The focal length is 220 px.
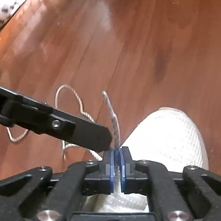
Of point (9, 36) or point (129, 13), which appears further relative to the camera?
point (9, 36)

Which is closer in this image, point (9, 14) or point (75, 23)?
point (75, 23)

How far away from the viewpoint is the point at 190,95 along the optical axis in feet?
0.910

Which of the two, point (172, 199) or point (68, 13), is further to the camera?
point (68, 13)

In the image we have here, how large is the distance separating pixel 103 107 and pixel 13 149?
0.205 meters

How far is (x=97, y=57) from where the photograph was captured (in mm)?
404

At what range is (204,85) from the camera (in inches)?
10.79

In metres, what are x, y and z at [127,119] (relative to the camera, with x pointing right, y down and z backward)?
(0.024, 0.013, -0.306)

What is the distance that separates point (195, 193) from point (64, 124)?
0.104 meters

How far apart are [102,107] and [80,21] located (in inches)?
11.05

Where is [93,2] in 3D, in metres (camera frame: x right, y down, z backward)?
(-0.048, -0.290, -0.537)

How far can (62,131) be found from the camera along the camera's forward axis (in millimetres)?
152

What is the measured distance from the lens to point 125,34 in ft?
1.322

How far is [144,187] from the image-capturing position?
9.4 cm

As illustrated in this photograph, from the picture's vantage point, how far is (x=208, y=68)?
0.931 feet

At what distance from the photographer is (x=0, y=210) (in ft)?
0.182
